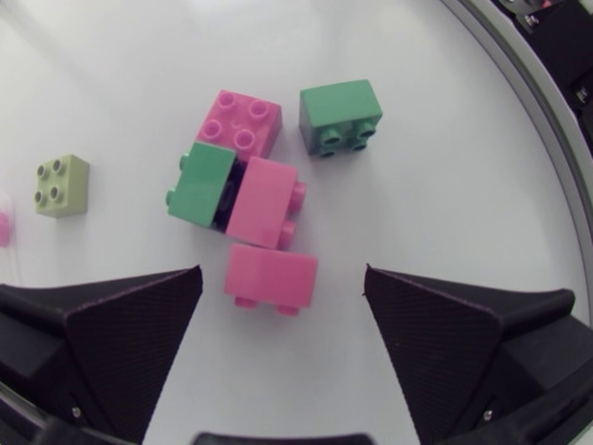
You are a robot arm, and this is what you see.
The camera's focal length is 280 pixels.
the spot at pixel (372, 122) depth estimate (cm) ... 11.1
the spot at pixel (234, 357) depth estimate (cm) ... 12.3
the spot at pixel (220, 27) depth estimate (cm) ... 14.7
the spot at pixel (111, 240) depth estimate (cm) ... 12.8
the spot at pixel (166, 88) depth estimate (cm) ... 14.0
